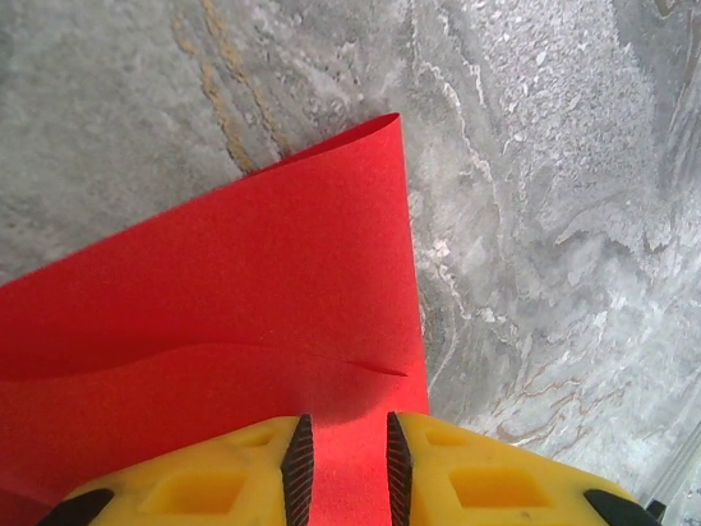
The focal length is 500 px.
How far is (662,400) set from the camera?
1.111 ft

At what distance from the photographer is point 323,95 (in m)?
0.074

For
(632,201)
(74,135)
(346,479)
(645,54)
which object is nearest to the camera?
(74,135)

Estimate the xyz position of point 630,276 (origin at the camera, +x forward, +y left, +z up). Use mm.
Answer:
(205, -114, -5)

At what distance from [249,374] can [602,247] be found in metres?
0.141

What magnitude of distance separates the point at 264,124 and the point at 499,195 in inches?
2.64

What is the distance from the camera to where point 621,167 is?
6.40 inches

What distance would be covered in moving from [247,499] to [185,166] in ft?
0.138

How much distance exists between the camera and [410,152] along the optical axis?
0.091 m

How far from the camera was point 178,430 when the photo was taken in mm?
73

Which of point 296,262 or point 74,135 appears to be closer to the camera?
point 74,135

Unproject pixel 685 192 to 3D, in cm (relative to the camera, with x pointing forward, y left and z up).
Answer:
(22.4, -14.9, 3.2)

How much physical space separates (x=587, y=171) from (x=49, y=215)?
0.139 metres

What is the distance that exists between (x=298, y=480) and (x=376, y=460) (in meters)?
0.033

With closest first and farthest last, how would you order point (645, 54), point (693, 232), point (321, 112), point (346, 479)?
1. point (321, 112)
2. point (346, 479)
3. point (645, 54)
4. point (693, 232)

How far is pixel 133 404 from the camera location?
0.219ft

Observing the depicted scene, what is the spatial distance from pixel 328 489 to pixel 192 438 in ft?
0.130

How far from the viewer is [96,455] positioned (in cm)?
6.5

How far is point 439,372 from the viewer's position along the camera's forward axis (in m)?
0.123

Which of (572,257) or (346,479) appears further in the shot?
(572,257)

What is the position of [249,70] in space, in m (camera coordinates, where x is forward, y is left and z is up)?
(0.064, 0.013, 0.025)

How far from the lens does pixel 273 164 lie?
7.1 centimetres

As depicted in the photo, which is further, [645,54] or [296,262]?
[645,54]
